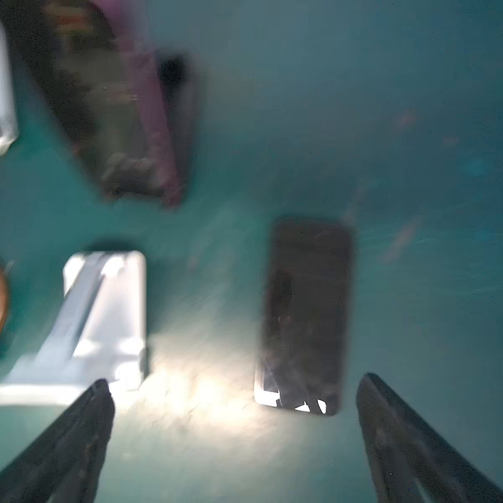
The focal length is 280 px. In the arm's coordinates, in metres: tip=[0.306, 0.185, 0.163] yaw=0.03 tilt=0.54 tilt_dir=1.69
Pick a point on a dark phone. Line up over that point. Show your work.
Dark phone: at (299, 371)
Spot straight below the gripper: (236, 306)
Gap right in the picture ≈ 0.053 m
Gap up in the picture ≈ -0.050 m
Picture right, in the arm's axes = (cos(yaw), sin(yaw)) = (cos(0.03), sin(0.03)) = (1.000, 0.030)
Picture up, in the arm's axes = (-sin(yaw), cos(yaw)) = (-0.030, 1.000)
Move = gap right · picture right + gap up · picture up = 0.053 · (1.000, 0.030) + (-0.050) · (-0.030, 1.000) = (0.054, -0.048) m
Goal = tip + move = (0.306, 0.185) + (0.054, -0.048) = (0.360, 0.137) m
Length of the move = √(0.054² + (-0.048)²) = 0.072 m
Already lined up (within 0.02 m)? 0.072 ≥ 0.02, so no
